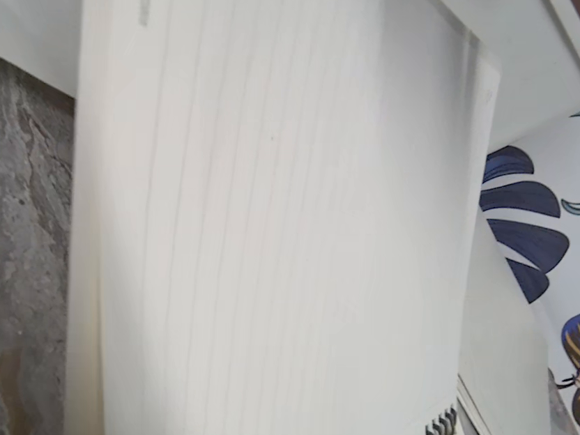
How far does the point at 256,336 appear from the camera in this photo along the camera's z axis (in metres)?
0.140

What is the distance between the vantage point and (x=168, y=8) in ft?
0.372

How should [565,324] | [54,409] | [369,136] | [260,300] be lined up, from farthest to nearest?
[565,324], [369,136], [260,300], [54,409]

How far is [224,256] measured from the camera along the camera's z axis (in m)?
0.137

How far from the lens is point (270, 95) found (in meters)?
0.144

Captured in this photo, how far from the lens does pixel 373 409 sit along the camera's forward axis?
7.61 inches

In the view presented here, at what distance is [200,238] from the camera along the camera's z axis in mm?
133

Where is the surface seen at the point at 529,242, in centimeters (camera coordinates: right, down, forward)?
(26.8, 3.3, 62.5)

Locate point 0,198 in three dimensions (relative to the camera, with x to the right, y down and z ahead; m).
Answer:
(-0.090, -0.006, 0.132)

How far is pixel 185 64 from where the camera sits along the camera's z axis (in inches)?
4.78

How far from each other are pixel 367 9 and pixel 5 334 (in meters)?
0.154

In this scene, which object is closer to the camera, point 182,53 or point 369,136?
point 182,53

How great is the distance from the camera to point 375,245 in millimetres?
202

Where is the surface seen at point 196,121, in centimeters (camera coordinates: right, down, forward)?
(-2.6, -2.4, 12.9)

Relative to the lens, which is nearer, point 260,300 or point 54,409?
point 54,409

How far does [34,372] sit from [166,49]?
0.292 ft

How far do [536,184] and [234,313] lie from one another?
557 millimetres

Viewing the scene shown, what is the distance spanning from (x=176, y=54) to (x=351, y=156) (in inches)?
3.09

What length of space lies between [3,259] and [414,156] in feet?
0.592

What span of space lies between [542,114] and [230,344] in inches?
14.46

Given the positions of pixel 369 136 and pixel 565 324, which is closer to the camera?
pixel 369 136

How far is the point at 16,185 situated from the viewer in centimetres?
13.8

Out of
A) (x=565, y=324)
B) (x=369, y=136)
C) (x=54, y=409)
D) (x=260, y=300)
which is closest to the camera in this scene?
(x=54, y=409)
